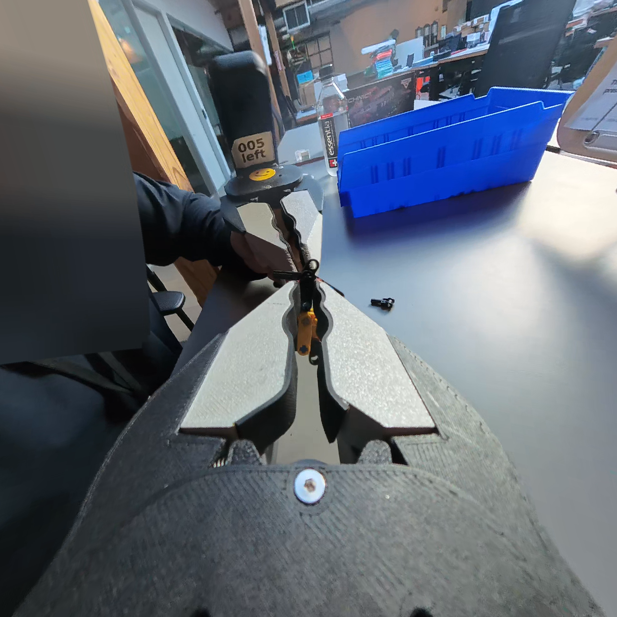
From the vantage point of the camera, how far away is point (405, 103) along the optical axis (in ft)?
2.55

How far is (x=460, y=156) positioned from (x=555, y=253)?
19.2 cm

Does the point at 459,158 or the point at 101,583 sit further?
the point at 459,158

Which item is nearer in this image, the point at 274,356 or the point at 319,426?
the point at 274,356

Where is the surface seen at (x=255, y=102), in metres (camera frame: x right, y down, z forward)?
(-0.042, -0.165, 0.207)

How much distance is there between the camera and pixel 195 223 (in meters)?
0.39

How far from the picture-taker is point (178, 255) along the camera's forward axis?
425mm

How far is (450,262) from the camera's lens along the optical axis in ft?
0.96

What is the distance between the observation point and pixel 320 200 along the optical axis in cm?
21.2

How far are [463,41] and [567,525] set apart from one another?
5.97 meters

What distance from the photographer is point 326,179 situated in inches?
26.11

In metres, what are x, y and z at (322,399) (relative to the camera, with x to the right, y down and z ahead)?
(0.010, 0.064, 0.181)

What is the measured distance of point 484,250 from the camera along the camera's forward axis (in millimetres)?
293

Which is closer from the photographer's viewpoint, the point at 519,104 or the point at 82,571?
the point at 82,571

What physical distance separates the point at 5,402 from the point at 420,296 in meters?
0.37

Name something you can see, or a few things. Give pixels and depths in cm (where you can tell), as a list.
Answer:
- blue bin [444, 156]: 36.6 cm
- water bottle [331, 133]
- loose black pin [382, 302]: 26.2 cm

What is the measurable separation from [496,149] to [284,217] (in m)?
0.35

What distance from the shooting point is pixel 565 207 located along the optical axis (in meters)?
0.32
